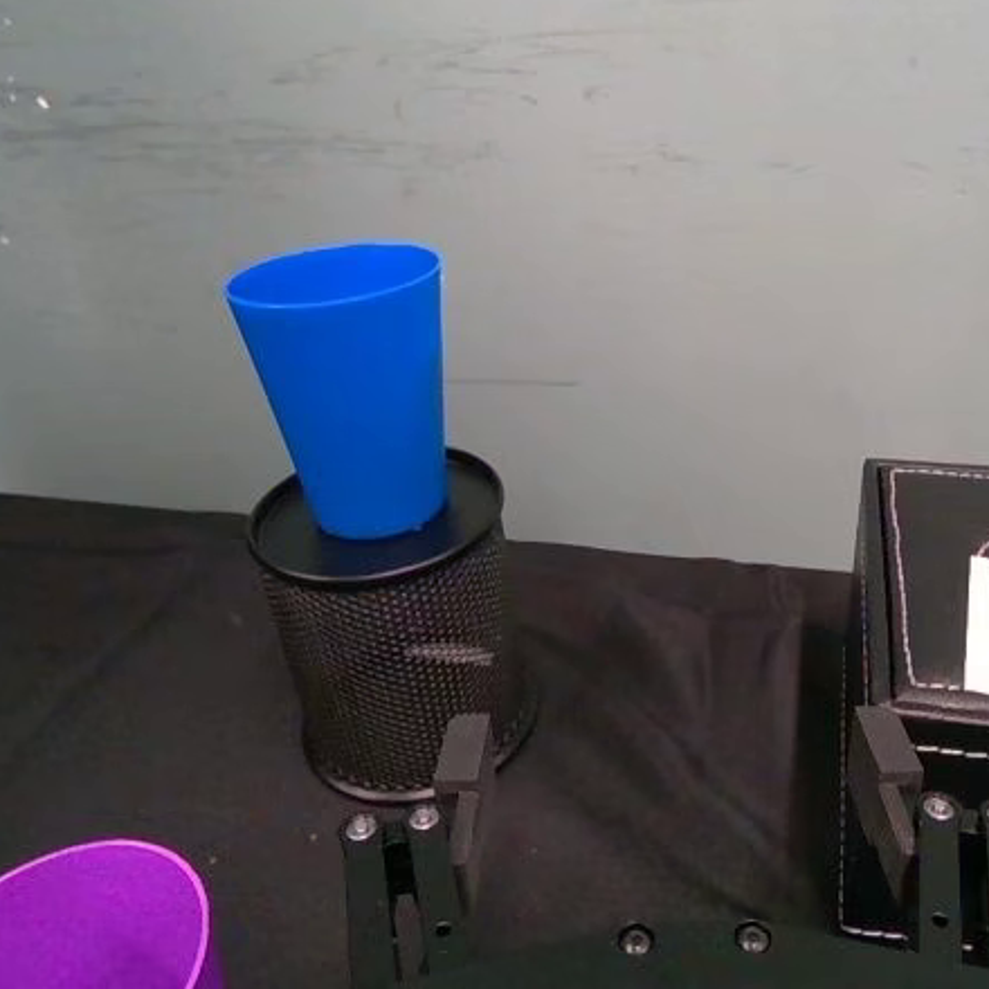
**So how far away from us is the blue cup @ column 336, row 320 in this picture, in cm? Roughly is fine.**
24 cm

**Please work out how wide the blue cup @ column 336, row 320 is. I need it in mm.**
51 mm

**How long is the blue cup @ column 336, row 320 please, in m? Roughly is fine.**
0.09 m

